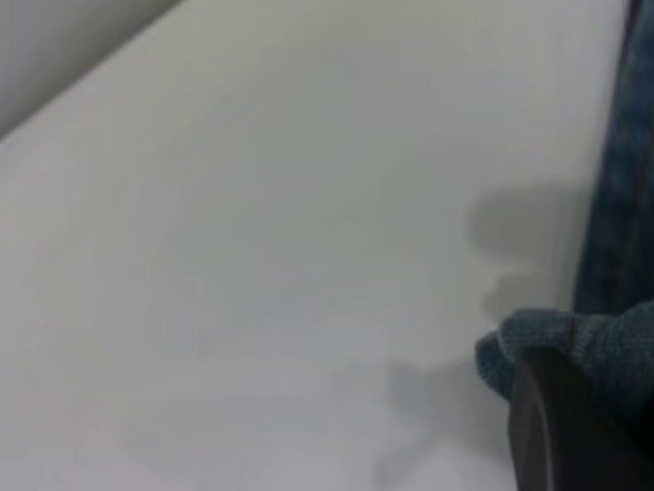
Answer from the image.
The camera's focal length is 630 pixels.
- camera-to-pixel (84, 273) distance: 31 centimetres
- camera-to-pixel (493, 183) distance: 23 centimetres
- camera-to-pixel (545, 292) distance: 22 centimetres
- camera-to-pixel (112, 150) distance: 31 centimetres
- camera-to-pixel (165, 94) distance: 30 centimetres
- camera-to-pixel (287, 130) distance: 27 centimetres
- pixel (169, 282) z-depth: 28 centimetres
